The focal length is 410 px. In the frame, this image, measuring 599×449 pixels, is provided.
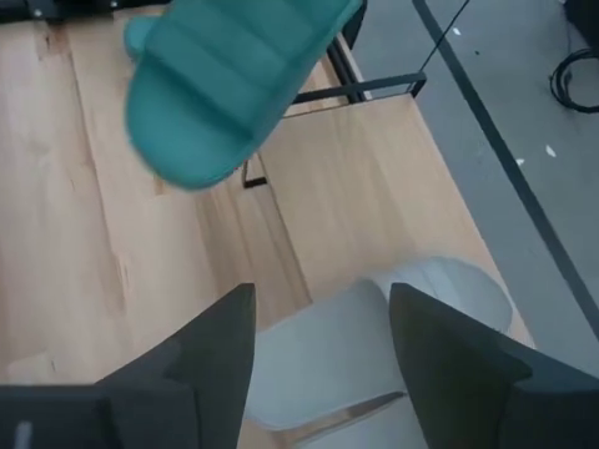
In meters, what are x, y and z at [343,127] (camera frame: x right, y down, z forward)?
(0.048, -0.106, 0.446)

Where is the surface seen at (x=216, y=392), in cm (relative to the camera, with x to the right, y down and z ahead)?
(-1.4, 2.7, 6.5)

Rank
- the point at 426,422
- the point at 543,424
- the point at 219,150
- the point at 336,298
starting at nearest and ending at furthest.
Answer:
1. the point at 543,424
2. the point at 426,422
3. the point at 219,150
4. the point at 336,298

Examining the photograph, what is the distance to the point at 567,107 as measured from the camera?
5.955ft

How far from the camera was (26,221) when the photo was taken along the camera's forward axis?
492mm

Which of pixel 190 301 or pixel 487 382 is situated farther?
pixel 190 301

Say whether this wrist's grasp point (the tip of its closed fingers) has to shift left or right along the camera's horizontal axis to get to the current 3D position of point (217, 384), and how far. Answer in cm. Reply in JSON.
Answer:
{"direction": "left", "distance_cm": 2.2}

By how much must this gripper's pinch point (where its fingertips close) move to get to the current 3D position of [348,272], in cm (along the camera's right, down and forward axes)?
(3.8, 2.6, 27.3)

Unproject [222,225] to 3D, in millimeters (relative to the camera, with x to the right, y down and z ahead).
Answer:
(-102, 1, 532)

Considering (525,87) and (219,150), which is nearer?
(219,150)

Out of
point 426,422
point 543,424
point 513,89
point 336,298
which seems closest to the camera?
point 543,424

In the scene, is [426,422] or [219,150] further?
[219,150]

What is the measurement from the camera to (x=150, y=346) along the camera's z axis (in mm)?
465

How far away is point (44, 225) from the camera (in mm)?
494

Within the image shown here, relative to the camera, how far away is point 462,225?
420 mm

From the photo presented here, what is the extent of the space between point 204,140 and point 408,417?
0.837ft

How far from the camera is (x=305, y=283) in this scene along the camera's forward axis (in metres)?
0.375

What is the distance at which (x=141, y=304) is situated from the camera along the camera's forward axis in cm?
48.0

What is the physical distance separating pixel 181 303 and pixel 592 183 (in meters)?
1.823

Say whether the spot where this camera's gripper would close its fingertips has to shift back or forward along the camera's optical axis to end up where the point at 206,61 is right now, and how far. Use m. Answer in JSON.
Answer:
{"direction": "forward", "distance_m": 0.128}

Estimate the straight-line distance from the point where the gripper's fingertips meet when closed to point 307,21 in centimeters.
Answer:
19.4

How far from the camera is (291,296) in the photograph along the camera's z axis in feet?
1.681

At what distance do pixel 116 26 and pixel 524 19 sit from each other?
2085mm

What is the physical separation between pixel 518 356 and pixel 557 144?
2.006 meters

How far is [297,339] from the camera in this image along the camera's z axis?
0.326m

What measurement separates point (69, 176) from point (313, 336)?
15.73 inches

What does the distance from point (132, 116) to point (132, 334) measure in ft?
1.000
